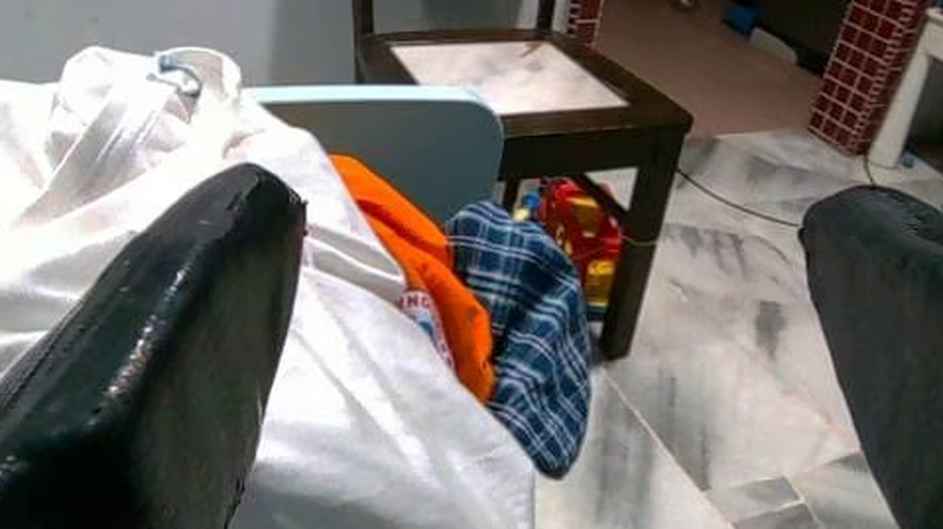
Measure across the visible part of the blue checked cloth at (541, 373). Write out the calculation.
Real size ≈ 14.2 cm
Opposite edges: (501, 209), (565, 471)
Size in the image = √((565 − 501)² + (471 − 209)²) = 270 px
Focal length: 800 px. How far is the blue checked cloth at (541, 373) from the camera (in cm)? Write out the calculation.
Depth = focal length × real size / size in the image = 800 × 14.2 / 270 = 42.1 cm
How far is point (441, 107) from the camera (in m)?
0.57
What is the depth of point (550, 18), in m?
1.31
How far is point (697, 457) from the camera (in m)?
1.12
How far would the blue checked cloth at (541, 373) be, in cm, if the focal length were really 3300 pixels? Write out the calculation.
Depth = focal length × real size / size in the image = 3300 × 14.2 / 270 = 173.6 cm
